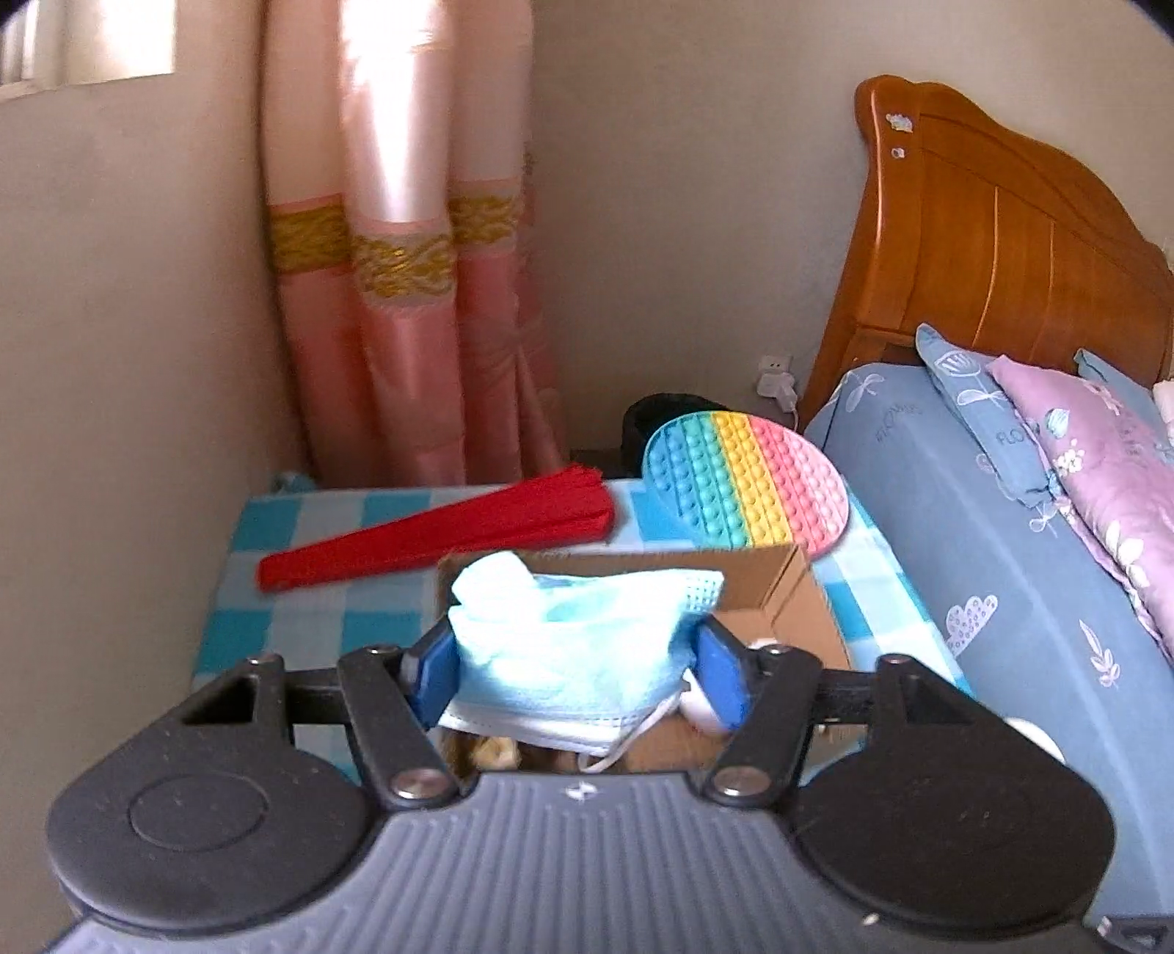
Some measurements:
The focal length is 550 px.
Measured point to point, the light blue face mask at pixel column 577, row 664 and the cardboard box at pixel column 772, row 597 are 28 centimetres apart.
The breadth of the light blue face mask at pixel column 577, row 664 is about 6 centimetres.
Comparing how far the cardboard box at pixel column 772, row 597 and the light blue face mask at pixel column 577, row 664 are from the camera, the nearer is the light blue face mask.
